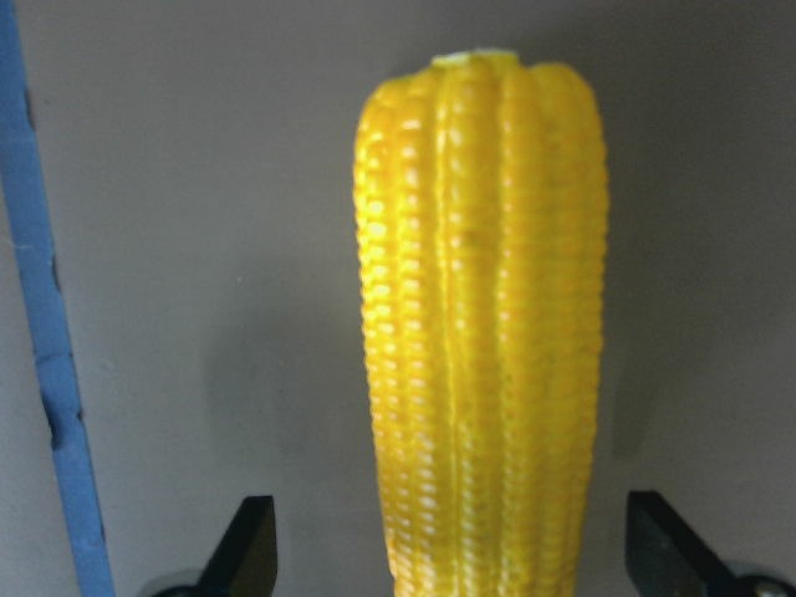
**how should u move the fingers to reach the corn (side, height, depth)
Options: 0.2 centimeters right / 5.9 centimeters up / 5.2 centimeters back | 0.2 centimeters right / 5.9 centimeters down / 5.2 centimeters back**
0.2 centimeters right / 5.9 centimeters up / 5.2 centimeters back

